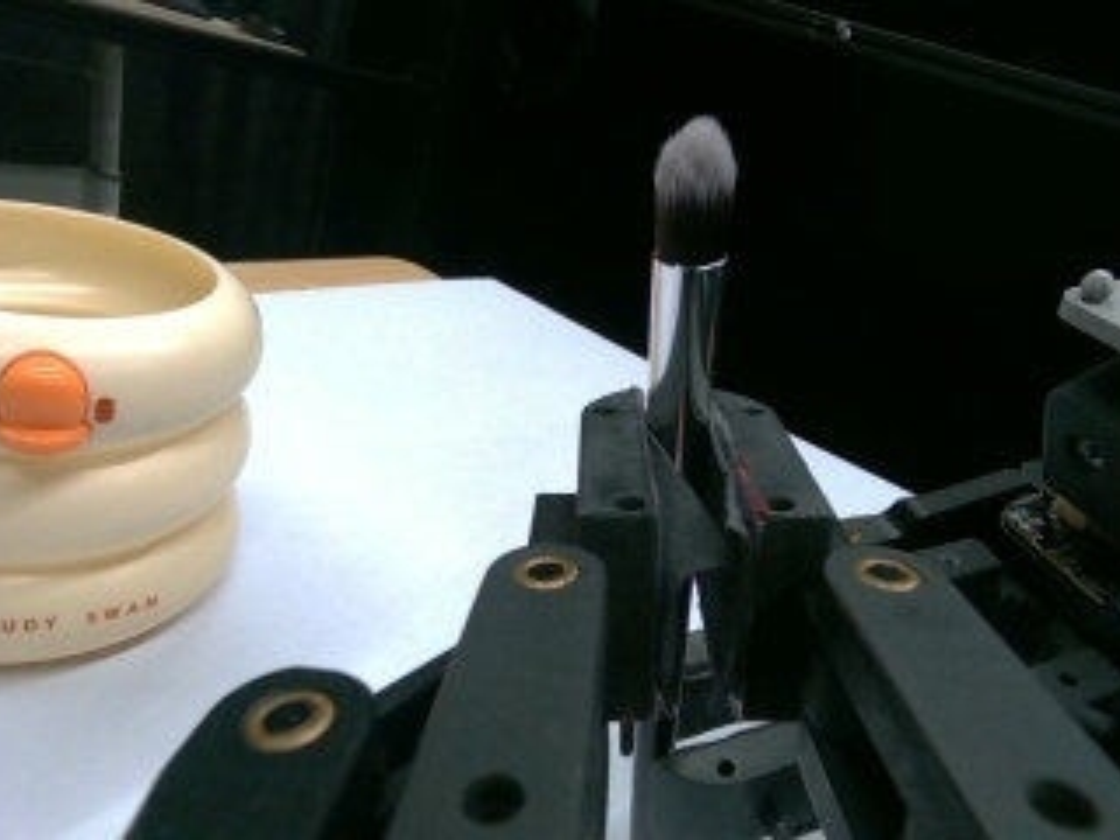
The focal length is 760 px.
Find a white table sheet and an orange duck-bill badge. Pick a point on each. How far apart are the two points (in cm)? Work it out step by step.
White table sheet: at (418, 435), depth ≈ 37.4 cm
Orange duck-bill badge: at (40, 428), depth ≈ 16.2 cm
Gap across the image ≈ 3.3 cm
Depth gap = 37.4 - 16.2 = 21.2 cm
Straight-line distance = √(gap across the image² + depth gap²) = √(3.3² + 21.2²) = 21.5 cm
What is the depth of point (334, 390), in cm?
38.7
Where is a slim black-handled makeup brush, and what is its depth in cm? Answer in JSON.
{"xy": [687, 264], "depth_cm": 8.8}
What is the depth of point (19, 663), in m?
0.195
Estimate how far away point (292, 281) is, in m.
0.548
